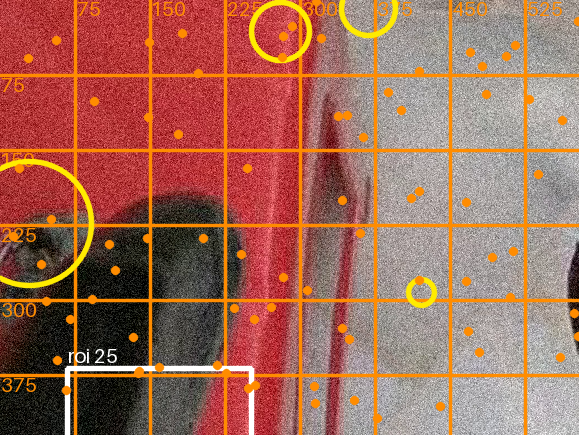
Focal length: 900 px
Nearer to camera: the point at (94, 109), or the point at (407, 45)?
That's the point at (94, 109).

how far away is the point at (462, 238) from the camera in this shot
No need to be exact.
The depth is 700 mm.

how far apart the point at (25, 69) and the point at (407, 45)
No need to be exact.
They're about 512 mm apart.

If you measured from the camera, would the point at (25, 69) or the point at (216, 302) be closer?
The point at (216, 302) is closer to the camera.

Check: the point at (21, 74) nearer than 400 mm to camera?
Yes

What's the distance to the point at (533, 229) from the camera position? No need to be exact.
Its depth is about 701 mm.

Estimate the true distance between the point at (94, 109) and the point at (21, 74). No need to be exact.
~27 mm

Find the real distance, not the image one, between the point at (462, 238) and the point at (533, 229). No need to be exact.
Best guess: 58 mm.

